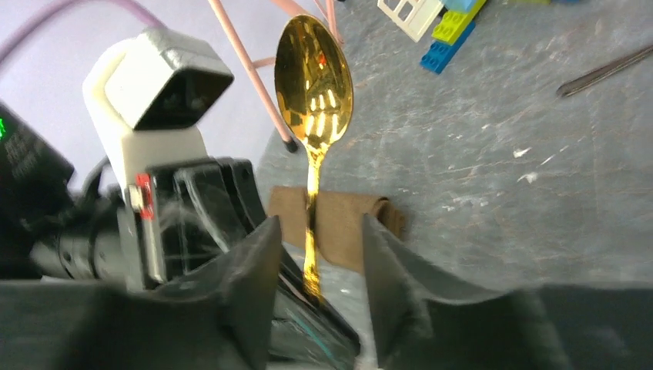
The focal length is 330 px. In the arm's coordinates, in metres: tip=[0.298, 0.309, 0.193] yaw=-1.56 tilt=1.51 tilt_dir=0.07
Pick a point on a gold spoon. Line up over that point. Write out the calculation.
Gold spoon: pixel (313, 86)
Spot straight below the gripper: (502, 298)
Error right in the image: about 0.029 m, after correcting for the viewing angle (in raw pixels, the point is left of the landing spot)
Error up in the image: about 0.042 m
Image right, in the arm's axes = (cos(yaw), sin(yaw)) = (cos(-1.56), sin(-1.56)) = (0.011, -1.000)
Image up, in the arm's axes = (-sin(yaw), cos(yaw)) = (1.000, 0.011)
Move = error right * image right + error up * image up = 0.029 * (0.011, -1.000) + 0.042 * (1.000, 0.011) = (0.042, -0.029) m
Goal = tip + move = (0.298, 0.309) + (0.042, -0.029) = (0.340, 0.280) m
Length of the move = sqrt(0.042^2 + (-0.029)^2) = 0.051 m
Lined up to begin with (within 0.02 m)? 0.051 >= 0.02, so no
